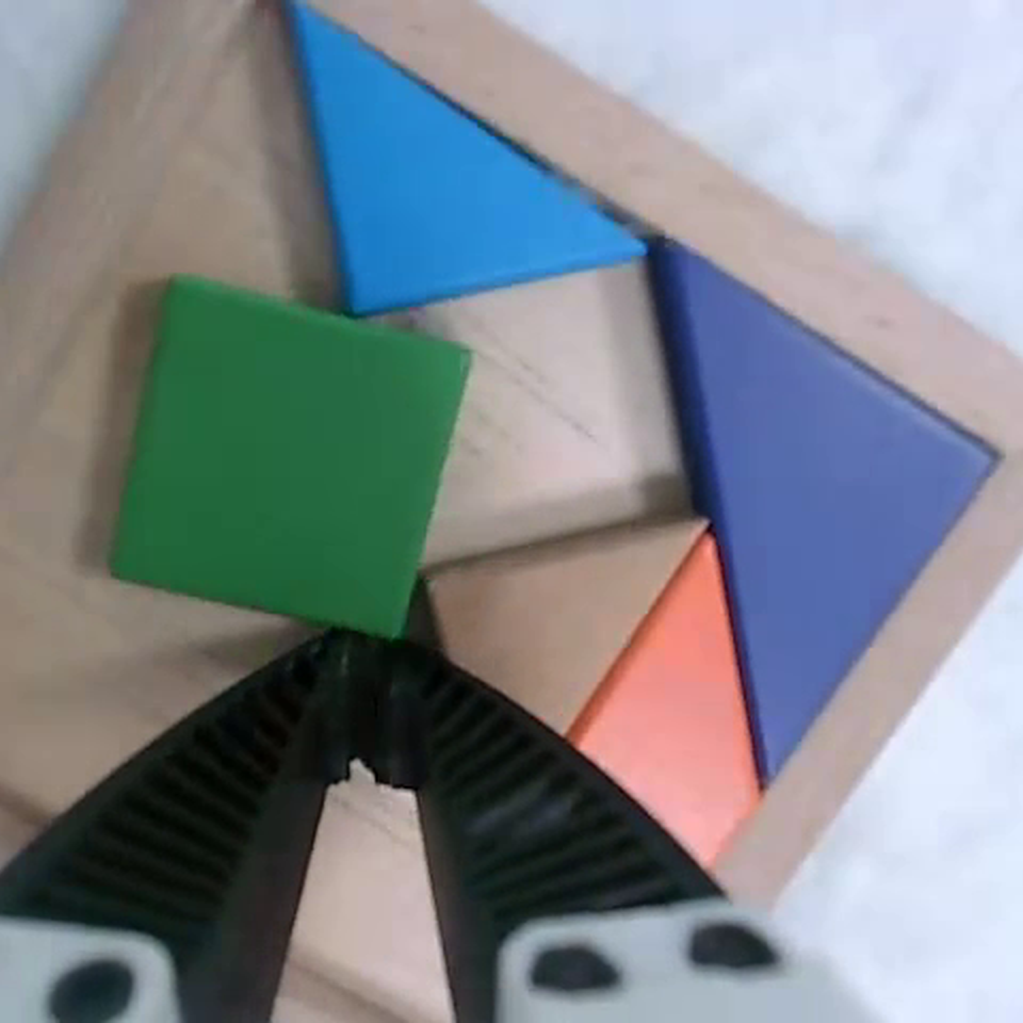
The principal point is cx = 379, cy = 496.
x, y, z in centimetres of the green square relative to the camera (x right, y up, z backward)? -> (-1.1, 0.5, -11.6)
